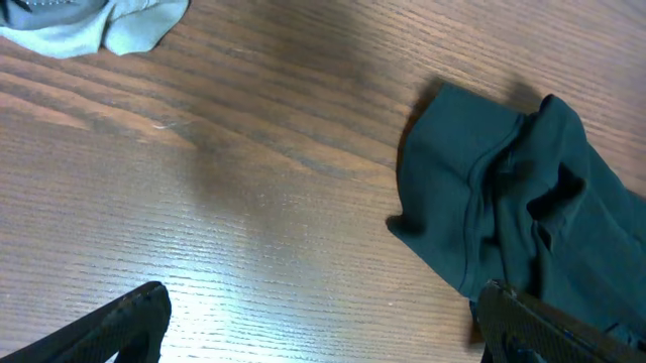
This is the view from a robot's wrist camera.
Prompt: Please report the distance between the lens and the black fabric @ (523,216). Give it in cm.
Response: 23.9 centimeters

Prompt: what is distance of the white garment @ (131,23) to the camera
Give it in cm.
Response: 18.5 centimeters

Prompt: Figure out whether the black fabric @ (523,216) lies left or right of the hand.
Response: right

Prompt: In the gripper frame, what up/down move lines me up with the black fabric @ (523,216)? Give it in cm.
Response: down: 5.6 centimeters

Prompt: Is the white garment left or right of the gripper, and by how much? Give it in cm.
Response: left: 11.0 centimeters

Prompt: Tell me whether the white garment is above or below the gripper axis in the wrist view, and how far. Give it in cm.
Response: up: 7.2 centimeters

